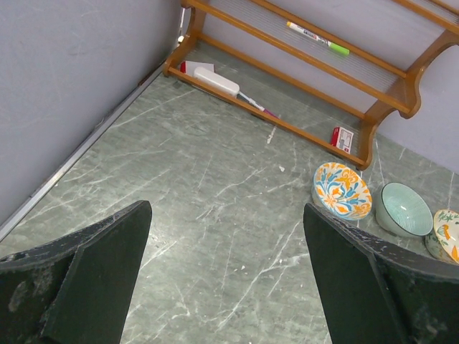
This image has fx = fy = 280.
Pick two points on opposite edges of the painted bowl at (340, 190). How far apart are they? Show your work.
Physical size ≈ 11.8 cm
Edge pixels: (314, 175), (371, 208)
Apparent size = √((371 − 314)² + (208 − 175)²) = 66 px
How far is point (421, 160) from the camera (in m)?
0.728
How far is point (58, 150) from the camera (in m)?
0.430
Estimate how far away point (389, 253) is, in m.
0.082
